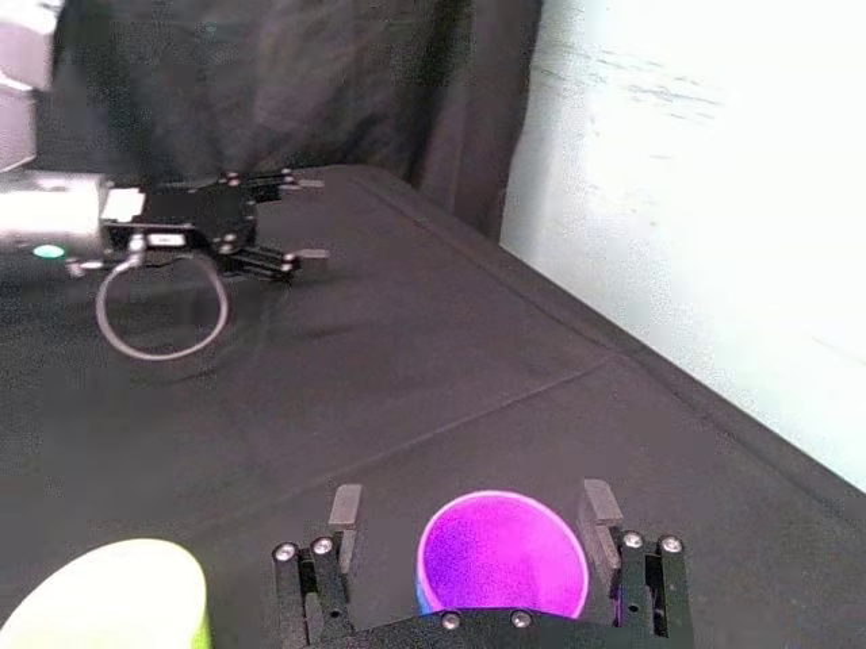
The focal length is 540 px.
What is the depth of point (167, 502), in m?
0.319
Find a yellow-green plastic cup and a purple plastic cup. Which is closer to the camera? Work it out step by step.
Yellow-green plastic cup: at (133, 594), depth ~ 21.0 cm
Purple plastic cup: at (494, 550), depth ~ 25.1 cm
Comparison: 21.0 < 25.1
Closer to the camera: yellow-green plastic cup
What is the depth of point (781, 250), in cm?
61.3
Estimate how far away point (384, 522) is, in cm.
31.8
